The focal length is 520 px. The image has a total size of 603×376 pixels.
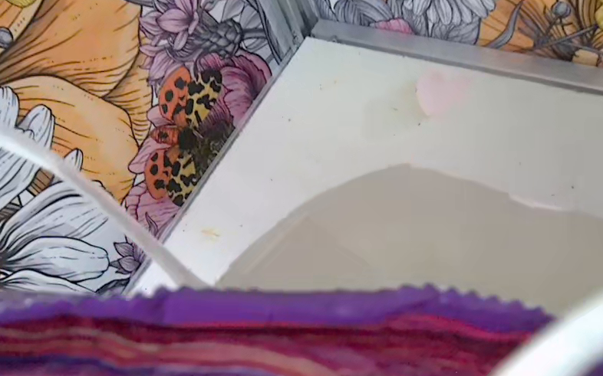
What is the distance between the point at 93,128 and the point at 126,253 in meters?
0.142

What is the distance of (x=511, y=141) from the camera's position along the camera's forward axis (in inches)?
18.24

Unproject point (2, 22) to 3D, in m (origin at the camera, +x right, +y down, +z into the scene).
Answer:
(-0.245, -0.122, 0.440)

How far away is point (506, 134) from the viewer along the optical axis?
46.9 cm

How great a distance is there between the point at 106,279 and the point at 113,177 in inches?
4.44

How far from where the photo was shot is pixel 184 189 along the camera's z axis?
0.636m

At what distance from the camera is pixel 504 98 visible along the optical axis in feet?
1.609

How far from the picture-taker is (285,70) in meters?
0.626

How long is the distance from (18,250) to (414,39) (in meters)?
0.455

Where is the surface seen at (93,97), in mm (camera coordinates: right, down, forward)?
(-204, -77, 515)

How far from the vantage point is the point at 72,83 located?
19.51 inches

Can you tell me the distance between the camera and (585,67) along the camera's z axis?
1.622ft

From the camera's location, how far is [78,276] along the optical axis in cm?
54.6

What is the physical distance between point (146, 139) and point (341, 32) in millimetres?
253

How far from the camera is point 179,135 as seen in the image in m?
0.607

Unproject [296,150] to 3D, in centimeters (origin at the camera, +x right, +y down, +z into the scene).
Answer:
(-0.7, -3.1, 55.1)
